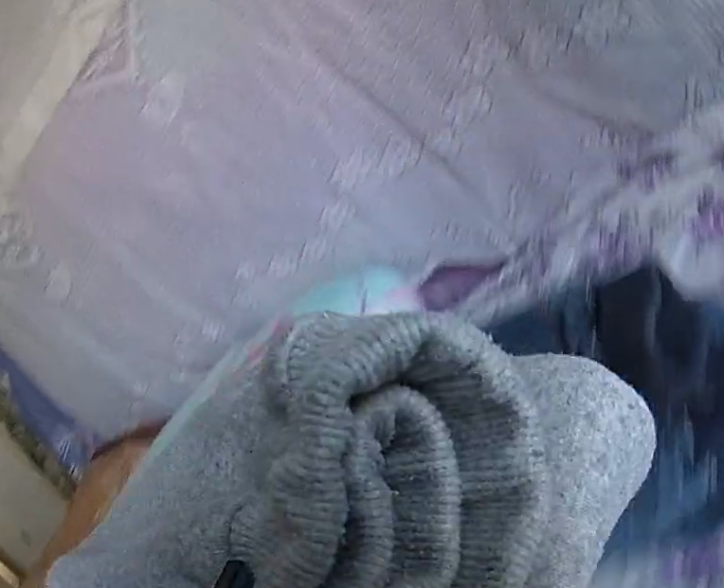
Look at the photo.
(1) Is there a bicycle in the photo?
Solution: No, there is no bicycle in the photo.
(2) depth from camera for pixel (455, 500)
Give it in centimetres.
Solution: around 9.2 cm
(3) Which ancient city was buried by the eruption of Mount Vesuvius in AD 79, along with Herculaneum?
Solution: The city of Pompeii was buried by the eruption.
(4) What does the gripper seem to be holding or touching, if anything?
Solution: A soft grey fabric item with ribbing
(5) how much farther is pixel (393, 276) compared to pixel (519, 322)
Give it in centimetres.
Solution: around 34.1 cm
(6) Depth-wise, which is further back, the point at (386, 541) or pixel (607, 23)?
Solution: pixel (607, 23)
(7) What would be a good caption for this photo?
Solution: A bunched-up grey knitted item is seen up close above a pale patterned fabric.
